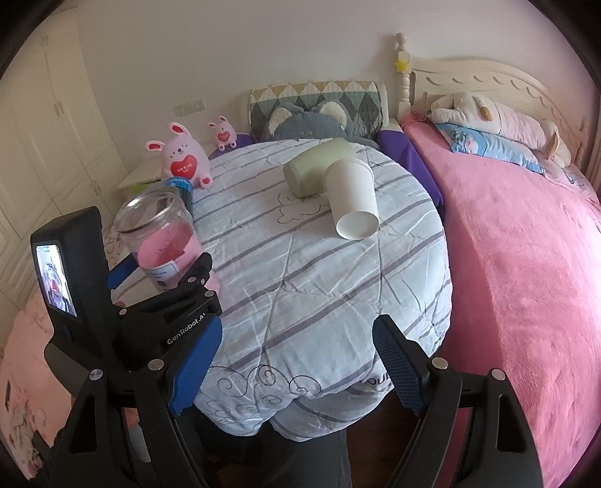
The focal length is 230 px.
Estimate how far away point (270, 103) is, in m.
0.98
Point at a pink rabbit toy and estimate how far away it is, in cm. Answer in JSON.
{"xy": [184, 156], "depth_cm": 39.9}
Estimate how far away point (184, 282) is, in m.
0.17
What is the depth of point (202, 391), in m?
0.20
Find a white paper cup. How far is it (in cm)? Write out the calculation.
Location: (349, 176)
Edges: (329, 201), (375, 195)
Size in pixels = sqrt((375 - 329)^2 + (201 - 195)^2) = 46 px
Real size: about 5.7 cm
Distance = focal length * real size / size in pixels = 230 * 5.7 / 46 = 28.5 cm
